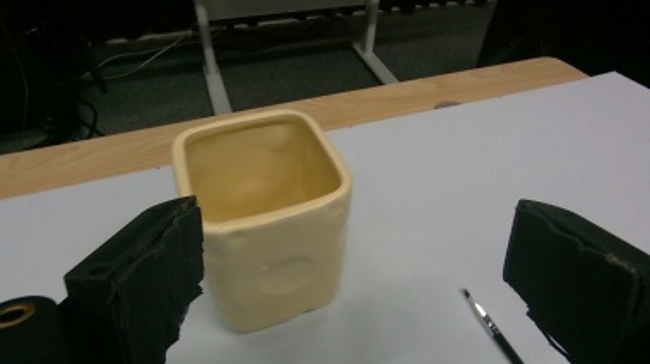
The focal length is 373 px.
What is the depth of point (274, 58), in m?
1.812
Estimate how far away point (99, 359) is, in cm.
6.5
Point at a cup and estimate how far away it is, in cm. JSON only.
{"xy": [265, 232], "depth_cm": 16.8}
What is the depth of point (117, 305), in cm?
6.2
